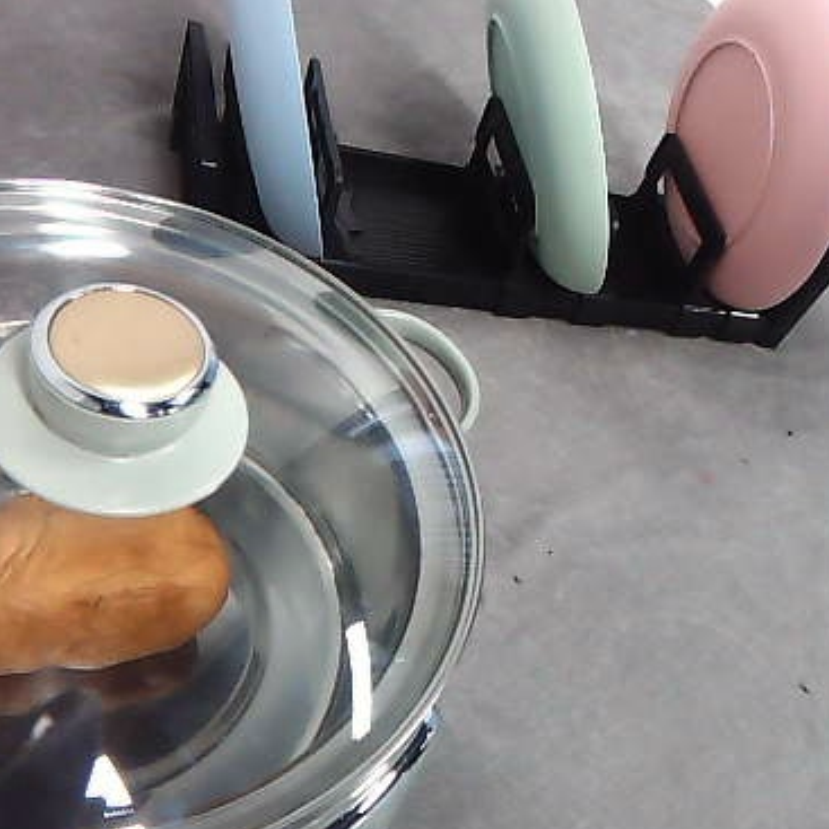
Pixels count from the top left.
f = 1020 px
[request] teleop here, will the green knob fit between the pads at 0.04 metres open?
(A) No
(B) Yes
[reply] A
[request] From where the camera stands, is the orange-brown potato or the green knob closer?
(A) the orange-brown potato
(B) the green knob
[reply] B
[request] What's the distance from my viewpoint to the pink plate at [771, 138]?
(A) 0.569 metres
(B) 0.820 metres
(C) 1.180 metres
[reply] A
[request] What's the 3D distance the green plate at [552, 118] to the orange-brown potato at [73, 588]?
(A) 0.323 metres
(B) 0.081 metres
(C) 0.644 metres
(D) 0.162 metres
[reply] A
